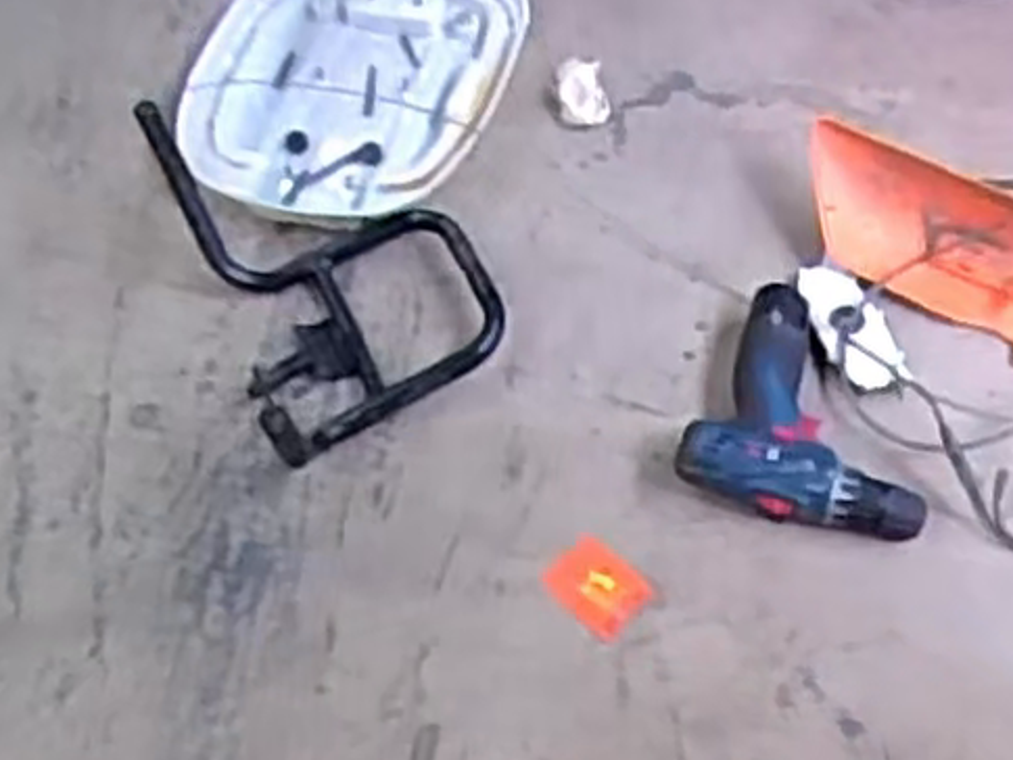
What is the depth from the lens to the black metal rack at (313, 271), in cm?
112.3
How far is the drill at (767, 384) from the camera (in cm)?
111.3
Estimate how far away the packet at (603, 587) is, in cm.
105.0
